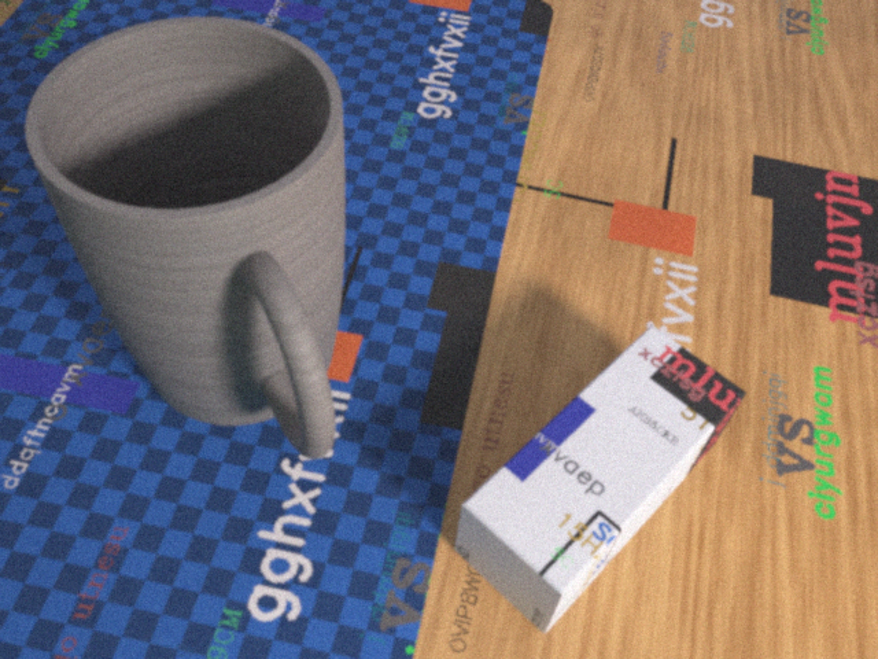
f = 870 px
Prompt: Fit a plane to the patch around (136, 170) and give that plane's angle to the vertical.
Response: 3°.

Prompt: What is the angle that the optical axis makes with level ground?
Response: 53°.

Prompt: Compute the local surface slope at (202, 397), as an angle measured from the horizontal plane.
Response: 83°.

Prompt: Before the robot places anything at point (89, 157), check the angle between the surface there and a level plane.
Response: 89°.

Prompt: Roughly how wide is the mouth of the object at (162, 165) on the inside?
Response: 3 in.

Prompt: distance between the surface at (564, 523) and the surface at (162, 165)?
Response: 7 in.

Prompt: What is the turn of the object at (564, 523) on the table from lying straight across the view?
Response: 46°.

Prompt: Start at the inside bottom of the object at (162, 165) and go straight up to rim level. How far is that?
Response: 4 in.

